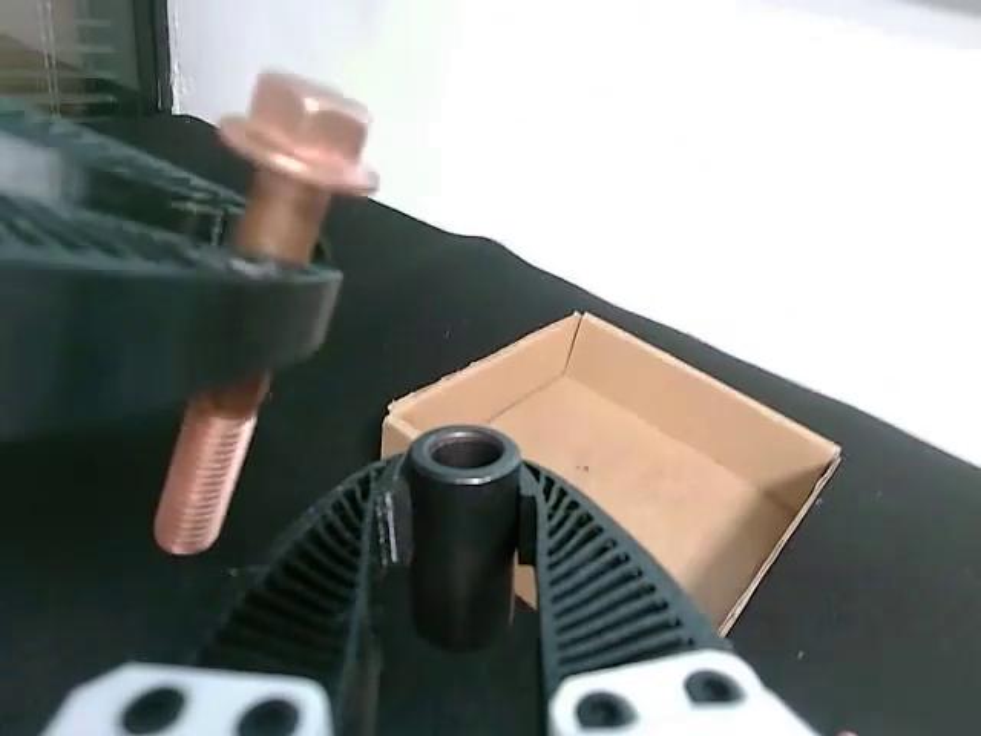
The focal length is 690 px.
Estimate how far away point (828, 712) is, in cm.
26.9
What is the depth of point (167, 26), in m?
0.65
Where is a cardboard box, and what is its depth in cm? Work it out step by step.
Location: (710, 476)
Endpoints: (461, 371), (786, 539)
Size in pixels = √((786 − 461)² + (539 − 371)²) = 366 px
Actual size ≈ 17.8 cm
Distance from the camera = focal length × actual size ÷ size in pixels = 690 × 17.8 ÷ 366 = 33.6 cm
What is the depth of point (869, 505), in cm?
38.3
